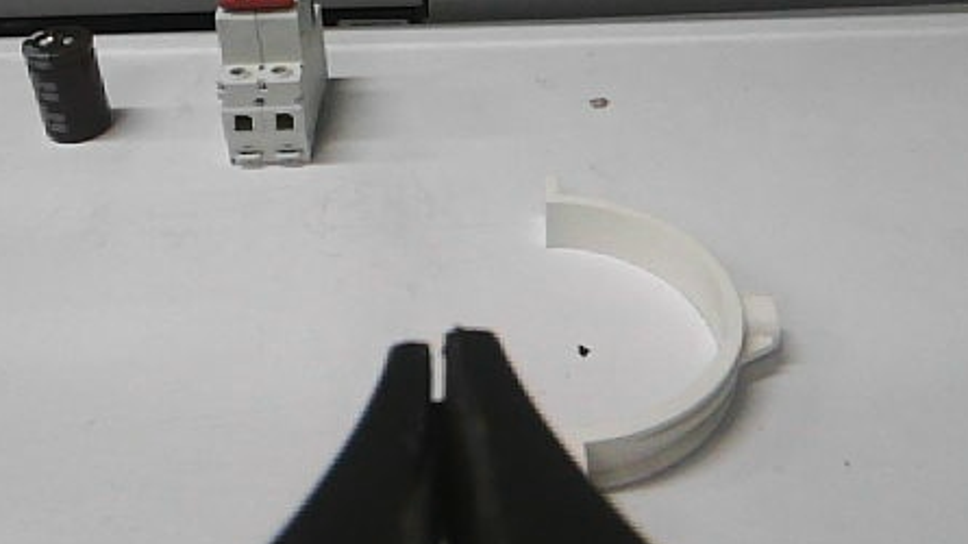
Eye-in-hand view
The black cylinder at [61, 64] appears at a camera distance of 47 cm.
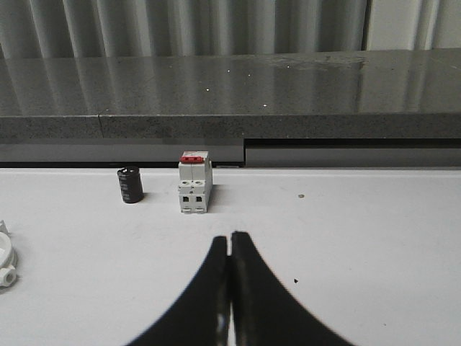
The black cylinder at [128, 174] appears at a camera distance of 49 cm.
